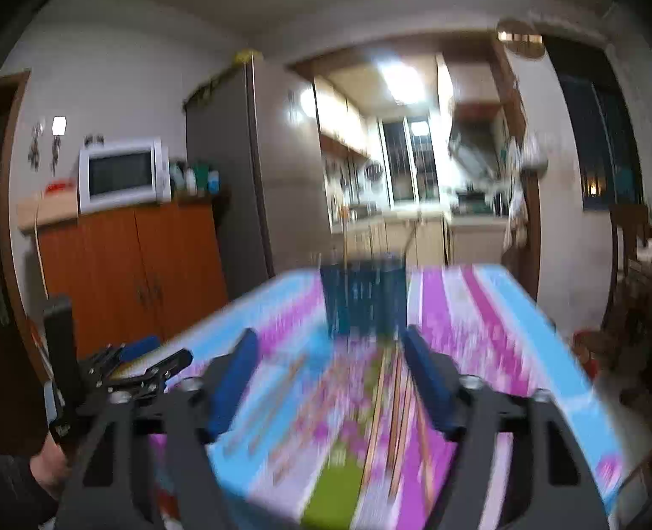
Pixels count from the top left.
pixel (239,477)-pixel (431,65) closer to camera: pixel (239,477)
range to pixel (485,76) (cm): 122.3
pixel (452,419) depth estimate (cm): 6.5
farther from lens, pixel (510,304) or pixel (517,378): pixel (510,304)
